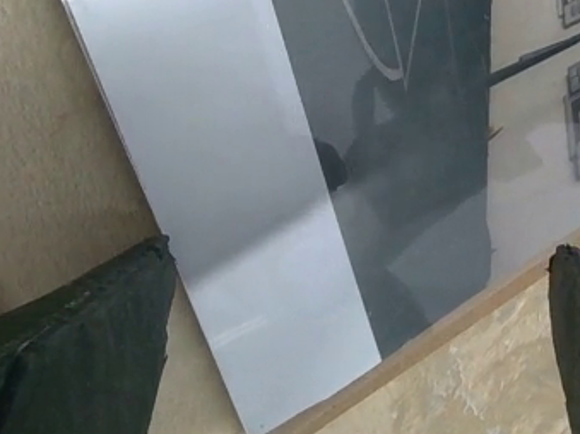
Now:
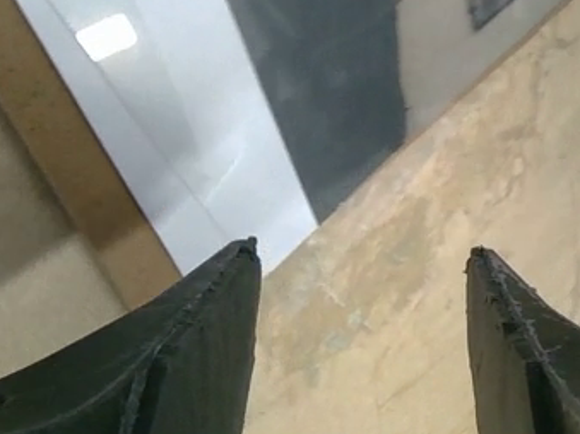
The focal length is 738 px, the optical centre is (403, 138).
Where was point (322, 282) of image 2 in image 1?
[462, 391]
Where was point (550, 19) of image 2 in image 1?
out of view
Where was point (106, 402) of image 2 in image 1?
on the gripper
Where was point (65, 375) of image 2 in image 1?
on the gripper
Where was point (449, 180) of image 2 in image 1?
out of view
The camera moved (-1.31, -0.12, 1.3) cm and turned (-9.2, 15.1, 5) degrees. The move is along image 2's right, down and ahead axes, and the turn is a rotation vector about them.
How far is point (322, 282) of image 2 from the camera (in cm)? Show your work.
Same point in image 1: (462, 391)
Lens distortion: small
Without the rotation = (462, 391) rotated by (9.2, -15.1, -5) degrees = (284, 268)
Parallax in x = 284 - 322 = -38 px
Pixels from centre = 284 - 403 = -119 px
Depth = (focal length · move right - pixels from centre · move ahead) / parallax = (738 · (-1.31) - (-119) · 1.3) / (-38) = (-966.78 - (-154.7)) / (-38) = -812.08 / (-38) = 21.4 cm
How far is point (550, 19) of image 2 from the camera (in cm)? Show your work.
Same point in image 1: out of view, so can't triangulate
Estimated depth ≈ 27.0 cm
